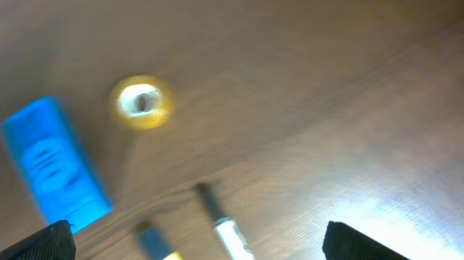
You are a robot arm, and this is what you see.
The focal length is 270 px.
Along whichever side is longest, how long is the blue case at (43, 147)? ~14.5 cm
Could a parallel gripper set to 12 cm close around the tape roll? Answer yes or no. Yes
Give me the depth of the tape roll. ~29.6 cm
